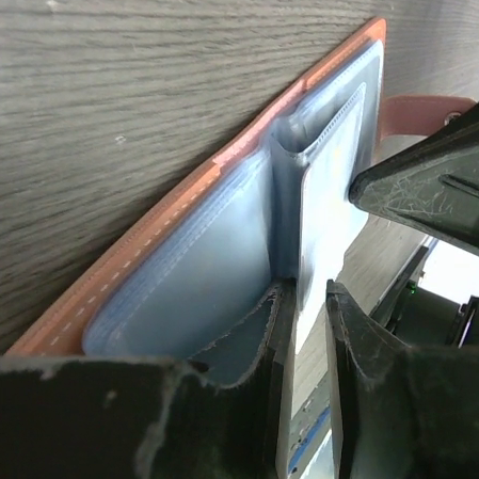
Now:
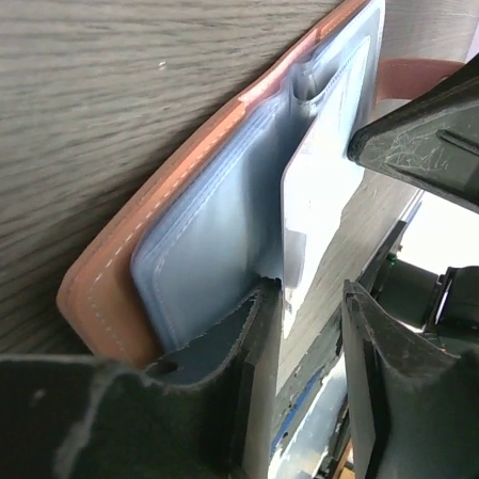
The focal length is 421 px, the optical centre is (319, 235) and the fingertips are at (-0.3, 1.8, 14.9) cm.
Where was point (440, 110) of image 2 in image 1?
[442, 155]
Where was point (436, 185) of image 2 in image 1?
[440, 229]
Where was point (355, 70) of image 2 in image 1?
[351, 115]
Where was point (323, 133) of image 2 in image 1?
[318, 181]
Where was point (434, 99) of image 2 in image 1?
[437, 144]
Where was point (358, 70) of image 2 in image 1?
[355, 115]
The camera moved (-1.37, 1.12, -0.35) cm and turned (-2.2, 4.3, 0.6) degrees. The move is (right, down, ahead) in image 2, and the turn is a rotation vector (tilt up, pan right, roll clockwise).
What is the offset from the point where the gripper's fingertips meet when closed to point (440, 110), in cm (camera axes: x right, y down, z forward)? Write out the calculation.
Match in image 1: (442, 155)
Lens distortion: small
Without the rotation = (442, 155) rotated by (2.2, -4.3, -0.6) degrees = (408, 139)
Parallax in x = 408 - 440 = -32 px
Pixels from centre = 408 - 319 = 89 px
Depth = (focal length * move right - pixels from centre * move ahead) / parallax = (421 * (-1.37) - 89 * (-0.35)) / (-32) = (-576.77 - (-31.15)) / (-32) = -545.62 / (-32) = 17.1 cm
Right of the camera = (x - centre x) * depth / focal length = (440 - 319) * 17.1 / 421 = 4.9 cm
Down from the camera = (y - centre y) * depth / focal length = (110 - 235) * 17.1 / 421 = -5.1 cm
From the fingertips = (right, down, depth) - fingertips = (4.9, -5.1, 17.1) - (-0.3, 1.8, 14.9) = (5.2, -6.9, 2.2) cm
Between the fingers? no
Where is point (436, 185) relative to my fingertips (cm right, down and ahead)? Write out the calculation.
Match in image 1: (440, 229)
Lens distortion: small
Without the rotation = (440, 229) rotated by (2.2, -4.3, -0.6) degrees = (406, 212)
Parallax in x = 406 - 436 = -30 px
Pixels from centre = 406 - 319 = 87 px
Depth = (focal length * move right - pixels from centre * move ahead) / parallax = (421 * (-1.37) - 87 * (-0.35)) / (-30) = (-576.77 - (-30.45)) / (-30) = -546.32 / (-30) = 18.2 cm
Right of the camera = (x - centre x) * depth / focal length = (436 - 319) * 18.2 / 421 = 5.1 cm
Down from the camera = (y - centre y) * depth / focal length = (185 - 235) * 18.2 / 421 = -2.2 cm
From the fingertips = (right, down, depth) - fingertips = (5.1, -2.2, 18.2) - (-0.3, 1.8, 14.9) = (5.4, -4.0, 3.3) cm
Between the fingers? no
